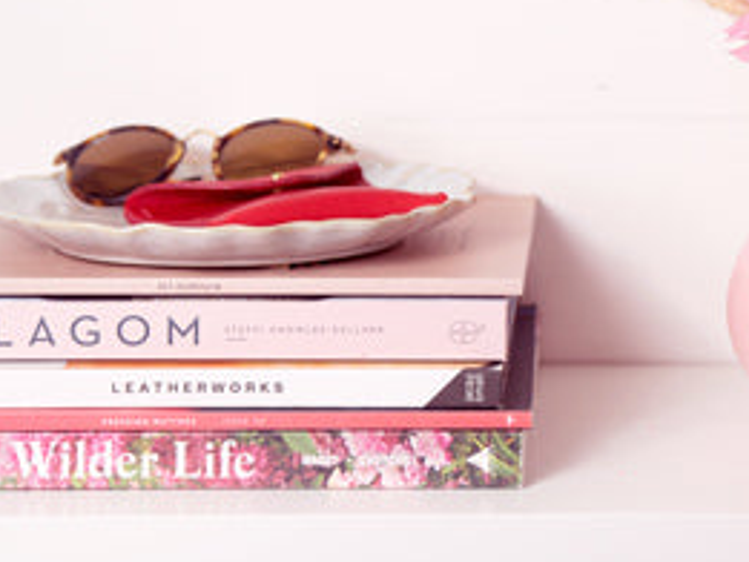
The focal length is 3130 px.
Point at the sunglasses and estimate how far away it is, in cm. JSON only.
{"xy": [167, 150], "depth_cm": 148.4}
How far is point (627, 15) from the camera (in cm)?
157.7
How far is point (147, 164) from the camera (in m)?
1.474
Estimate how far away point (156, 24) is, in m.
1.573
